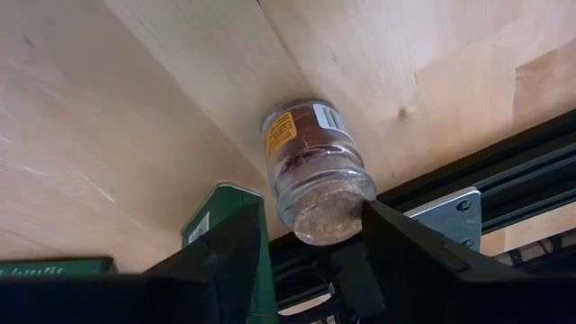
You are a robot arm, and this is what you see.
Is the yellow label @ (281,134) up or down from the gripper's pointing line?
up
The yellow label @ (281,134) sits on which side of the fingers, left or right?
left
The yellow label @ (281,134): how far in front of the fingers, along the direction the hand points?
0.027 m
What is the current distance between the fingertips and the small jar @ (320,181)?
0.013 m
